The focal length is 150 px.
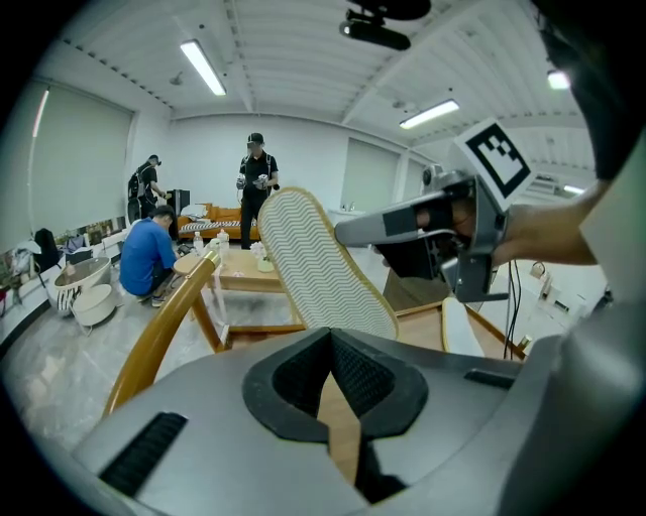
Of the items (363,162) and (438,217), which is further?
(363,162)

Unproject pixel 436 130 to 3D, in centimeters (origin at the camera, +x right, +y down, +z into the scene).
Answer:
(224.3, -260.6, 219.9)

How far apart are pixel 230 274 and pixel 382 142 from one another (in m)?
4.096

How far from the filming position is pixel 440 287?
26.29 inches

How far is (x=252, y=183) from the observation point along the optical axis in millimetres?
1630

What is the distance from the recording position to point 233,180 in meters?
2.632

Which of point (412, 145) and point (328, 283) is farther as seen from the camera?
point (412, 145)

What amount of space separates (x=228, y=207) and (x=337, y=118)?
2.914m

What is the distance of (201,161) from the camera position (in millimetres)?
2279

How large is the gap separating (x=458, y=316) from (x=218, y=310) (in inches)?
49.05

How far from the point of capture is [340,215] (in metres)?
2.993

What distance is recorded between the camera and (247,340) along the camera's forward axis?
233 millimetres

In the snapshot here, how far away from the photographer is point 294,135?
102.42 inches

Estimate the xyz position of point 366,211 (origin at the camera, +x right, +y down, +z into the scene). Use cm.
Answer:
(97.4, -112.8, 364.2)

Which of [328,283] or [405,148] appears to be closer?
[328,283]

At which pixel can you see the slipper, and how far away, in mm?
(323, 267), 145 mm

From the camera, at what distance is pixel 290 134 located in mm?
2576

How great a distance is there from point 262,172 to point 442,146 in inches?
159.66
